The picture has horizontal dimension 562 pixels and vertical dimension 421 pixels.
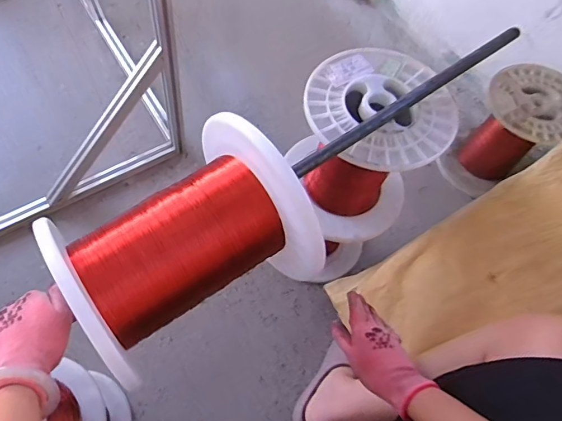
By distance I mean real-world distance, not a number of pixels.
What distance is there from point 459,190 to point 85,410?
2.932ft

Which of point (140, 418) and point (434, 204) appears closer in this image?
point (140, 418)

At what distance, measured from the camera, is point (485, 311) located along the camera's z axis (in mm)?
680

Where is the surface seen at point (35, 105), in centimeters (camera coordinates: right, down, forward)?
(-64.8, -27.7, 107.3)

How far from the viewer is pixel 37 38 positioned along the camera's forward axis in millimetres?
1163

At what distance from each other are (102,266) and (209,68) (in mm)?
944

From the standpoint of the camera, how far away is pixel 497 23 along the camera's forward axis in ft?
3.599

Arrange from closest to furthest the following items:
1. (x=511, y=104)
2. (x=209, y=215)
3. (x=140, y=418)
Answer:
1. (x=209, y=215)
2. (x=140, y=418)
3. (x=511, y=104)

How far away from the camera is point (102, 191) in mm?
974

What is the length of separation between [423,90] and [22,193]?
88.3 cm

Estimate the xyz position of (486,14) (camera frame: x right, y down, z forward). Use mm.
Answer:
(468, -461, 1107)

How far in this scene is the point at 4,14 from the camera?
1189 mm

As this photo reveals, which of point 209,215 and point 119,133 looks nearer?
point 209,215

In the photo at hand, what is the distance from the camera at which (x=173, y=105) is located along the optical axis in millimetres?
898

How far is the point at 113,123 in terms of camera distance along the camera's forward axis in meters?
0.843

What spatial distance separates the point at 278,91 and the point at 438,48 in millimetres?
432

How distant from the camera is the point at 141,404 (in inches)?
31.61

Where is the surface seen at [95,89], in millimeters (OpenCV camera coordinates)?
(-495, -322, 1103)

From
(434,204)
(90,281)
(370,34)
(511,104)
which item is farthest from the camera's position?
(370,34)

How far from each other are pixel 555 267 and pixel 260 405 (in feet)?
1.720

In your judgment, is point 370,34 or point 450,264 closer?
point 450,264

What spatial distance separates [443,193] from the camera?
3.627 ft

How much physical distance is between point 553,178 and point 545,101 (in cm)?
43.7
